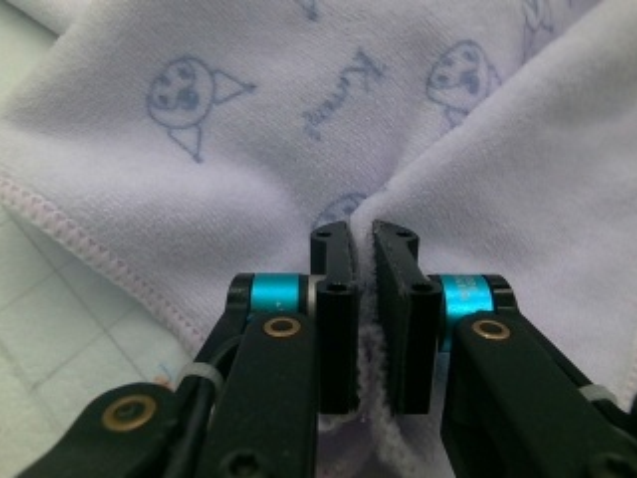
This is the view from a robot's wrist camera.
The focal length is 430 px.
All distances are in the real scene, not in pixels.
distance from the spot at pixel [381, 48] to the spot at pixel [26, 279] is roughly 0.118 metres
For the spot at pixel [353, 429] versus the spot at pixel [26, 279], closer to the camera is the spot at pixel [353, 429].
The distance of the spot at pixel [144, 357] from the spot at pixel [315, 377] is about 0.063 metres.
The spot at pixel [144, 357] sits 0.107 metres from the camera.
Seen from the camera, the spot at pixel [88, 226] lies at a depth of 0.090 metres.
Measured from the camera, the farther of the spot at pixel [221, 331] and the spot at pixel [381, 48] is the spot at pixel [381, 48].
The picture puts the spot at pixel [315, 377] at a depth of 0.061 metres.
